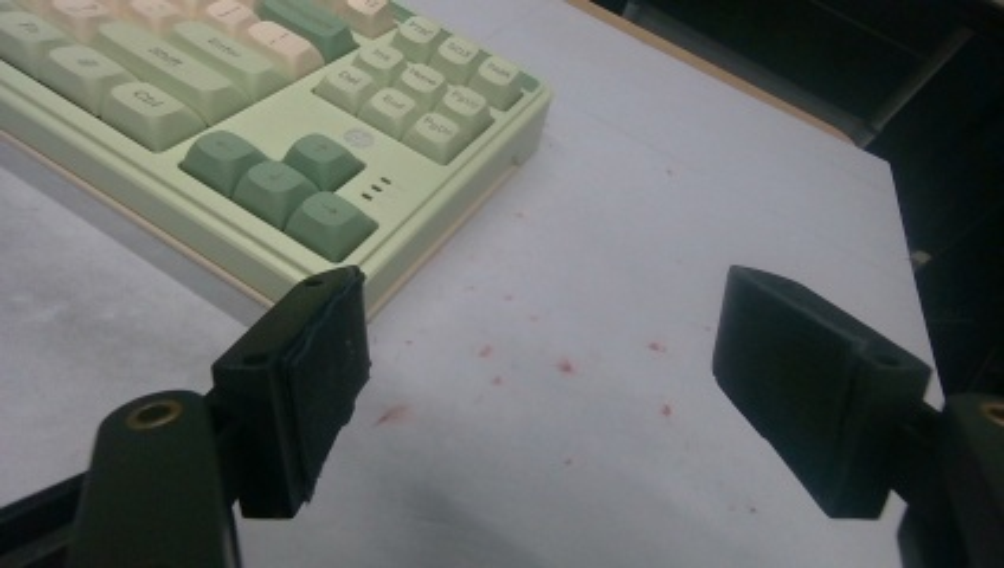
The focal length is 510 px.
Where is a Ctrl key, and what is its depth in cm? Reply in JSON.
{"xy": [145, 112], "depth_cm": 14.6}
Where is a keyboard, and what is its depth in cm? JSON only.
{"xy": [301, 131], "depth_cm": 16.9}
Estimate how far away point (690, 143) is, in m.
0.303
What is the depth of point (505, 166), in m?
0.213
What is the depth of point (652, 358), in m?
0.183
